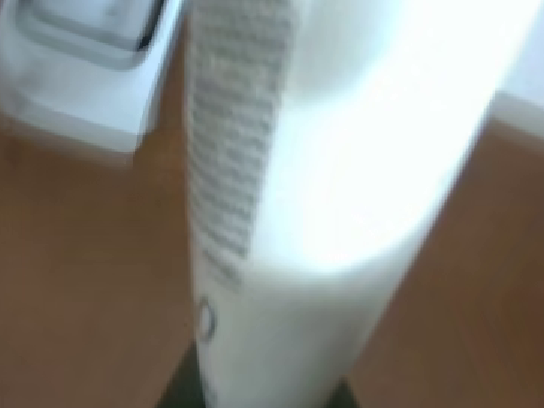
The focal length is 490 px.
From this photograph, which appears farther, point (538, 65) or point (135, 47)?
point (538, 65)

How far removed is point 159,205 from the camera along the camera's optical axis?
0.311 meters

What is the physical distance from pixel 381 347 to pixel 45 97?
26.0 cm

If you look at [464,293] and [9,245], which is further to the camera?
[464,293]

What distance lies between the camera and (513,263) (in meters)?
0.375

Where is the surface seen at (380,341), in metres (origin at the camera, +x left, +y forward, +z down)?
(-0.072, 0.329, 0.091)

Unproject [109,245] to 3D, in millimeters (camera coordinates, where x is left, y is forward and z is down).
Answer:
(100, 296, 26)

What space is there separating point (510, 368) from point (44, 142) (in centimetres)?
35.1

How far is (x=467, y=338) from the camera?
1.137ft

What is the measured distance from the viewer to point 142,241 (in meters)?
0.302

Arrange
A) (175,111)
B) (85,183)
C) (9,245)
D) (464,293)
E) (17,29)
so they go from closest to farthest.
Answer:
(17,29) < (9,245) < (85,183) < (175,111) < (464,293)

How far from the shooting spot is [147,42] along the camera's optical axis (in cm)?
26.2

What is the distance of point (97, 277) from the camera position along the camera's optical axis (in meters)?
0.289

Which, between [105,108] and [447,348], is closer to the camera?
[105,108]

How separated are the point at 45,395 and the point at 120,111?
0.162 meters

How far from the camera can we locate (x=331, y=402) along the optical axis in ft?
0.222

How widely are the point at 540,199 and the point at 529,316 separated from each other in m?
0.096

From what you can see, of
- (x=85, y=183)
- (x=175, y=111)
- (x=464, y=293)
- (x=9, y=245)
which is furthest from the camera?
(x=464, y=293)

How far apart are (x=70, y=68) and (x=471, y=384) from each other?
323 mm

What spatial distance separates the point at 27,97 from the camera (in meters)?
0.269

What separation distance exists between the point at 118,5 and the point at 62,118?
76 millimetres

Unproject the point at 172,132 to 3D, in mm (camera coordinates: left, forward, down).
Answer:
(68, 327, -49)

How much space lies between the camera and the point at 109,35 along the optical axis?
258 mm
